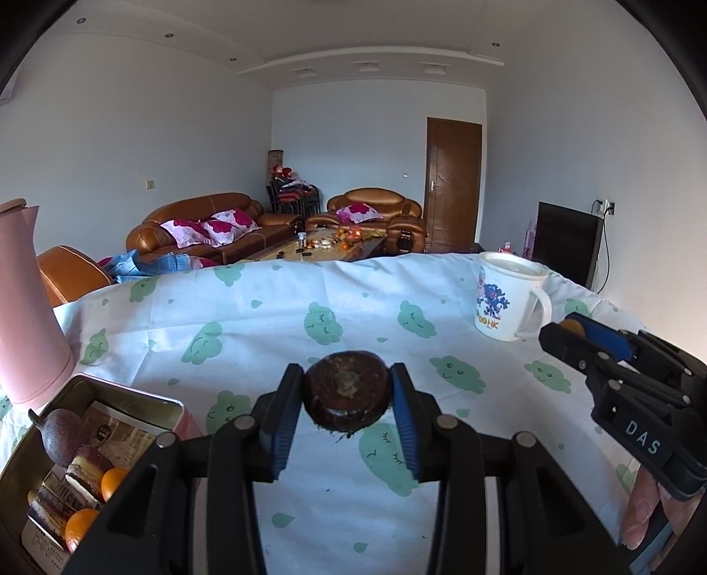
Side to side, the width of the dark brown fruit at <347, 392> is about four centimetres.
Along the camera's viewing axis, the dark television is one hundred fifteen centimetres out.
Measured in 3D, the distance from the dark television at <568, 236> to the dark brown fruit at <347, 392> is one hundred seventy-three centimetres.
